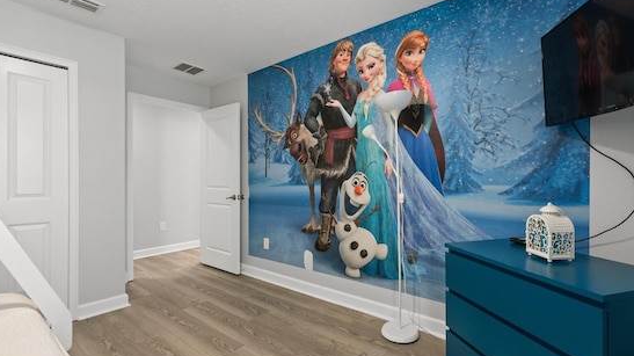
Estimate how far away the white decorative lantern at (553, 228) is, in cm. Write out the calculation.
Edges: (549, 202), (549, 262)
Actual size ~ 27.3 cm
Size in the image = 262 - 202 = 60 px
Focal length ~ 310 px
Depth = focal length * actual size / size in the image = 310 * 27.3 / 60 = 141.1 cm
